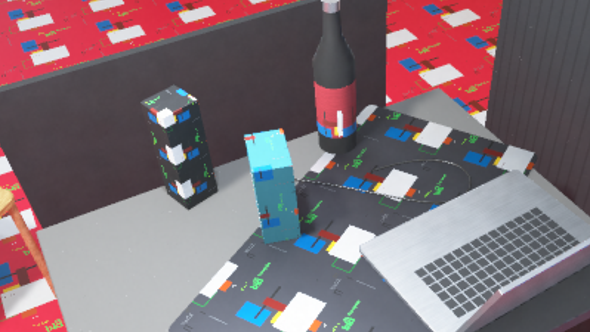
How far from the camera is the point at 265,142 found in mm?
1097

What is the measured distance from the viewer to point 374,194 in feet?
3.998

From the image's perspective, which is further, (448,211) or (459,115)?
(459,115)

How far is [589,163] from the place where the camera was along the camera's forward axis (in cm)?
132.1

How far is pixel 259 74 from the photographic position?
5.043 ft

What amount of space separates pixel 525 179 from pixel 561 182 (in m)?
0.271

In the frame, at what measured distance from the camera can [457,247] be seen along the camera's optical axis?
1089mm

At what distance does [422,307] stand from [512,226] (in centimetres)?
23.6

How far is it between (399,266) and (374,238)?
0.244ft

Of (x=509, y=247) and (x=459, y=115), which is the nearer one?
(x=509, y=247)

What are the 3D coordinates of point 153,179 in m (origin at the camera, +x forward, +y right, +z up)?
(1.571, -0.321, -0.033)

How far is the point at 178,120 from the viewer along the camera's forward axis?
3.685 feet

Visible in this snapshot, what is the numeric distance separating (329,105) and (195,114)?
0.815 ft

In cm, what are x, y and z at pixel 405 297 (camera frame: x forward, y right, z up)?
(101.9, 17.2, -20.3)

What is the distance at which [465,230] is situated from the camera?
111.5 centimetres

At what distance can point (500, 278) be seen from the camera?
103.0 centimetres

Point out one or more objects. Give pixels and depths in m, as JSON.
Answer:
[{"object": "bottle", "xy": [334, 84], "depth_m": 1.213}, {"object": "laptop", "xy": [493, 253], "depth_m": 1.071}, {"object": "box", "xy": [274, 185], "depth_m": 1.067}]
